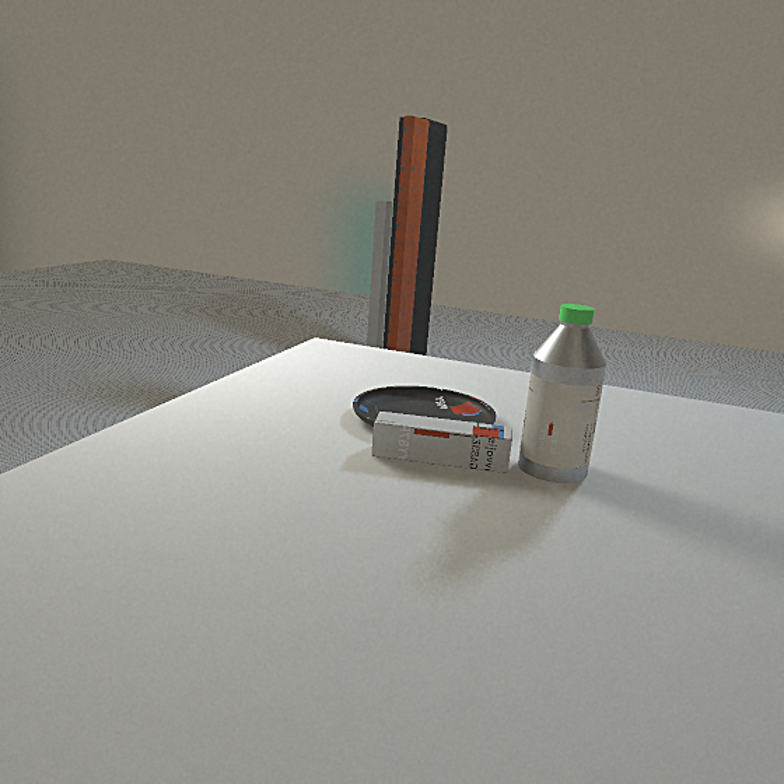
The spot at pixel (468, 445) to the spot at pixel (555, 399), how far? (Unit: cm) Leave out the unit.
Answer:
9
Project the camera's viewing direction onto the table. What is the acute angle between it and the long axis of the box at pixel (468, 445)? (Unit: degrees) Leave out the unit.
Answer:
83
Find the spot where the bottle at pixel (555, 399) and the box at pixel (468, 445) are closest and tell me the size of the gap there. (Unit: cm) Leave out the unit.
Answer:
1
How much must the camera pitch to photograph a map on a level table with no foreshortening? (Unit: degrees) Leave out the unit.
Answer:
72
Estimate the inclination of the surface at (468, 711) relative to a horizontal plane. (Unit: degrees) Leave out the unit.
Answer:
0
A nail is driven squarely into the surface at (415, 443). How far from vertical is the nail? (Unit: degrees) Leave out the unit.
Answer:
90
